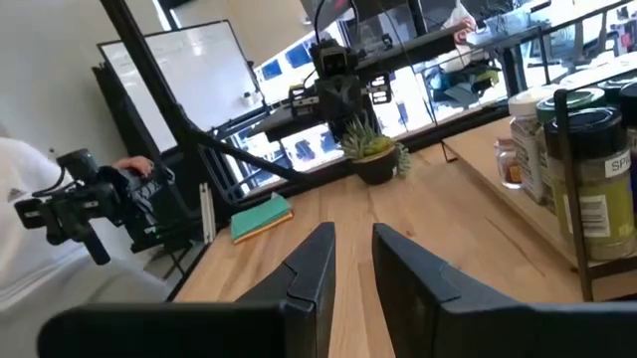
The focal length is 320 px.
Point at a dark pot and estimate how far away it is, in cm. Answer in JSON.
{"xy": [374, 168], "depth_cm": 62.7}
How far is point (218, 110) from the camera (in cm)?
322.0
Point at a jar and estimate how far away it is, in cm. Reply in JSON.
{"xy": [505, 147], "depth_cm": 36.1}
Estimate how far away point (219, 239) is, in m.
0.708
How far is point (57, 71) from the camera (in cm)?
258.0
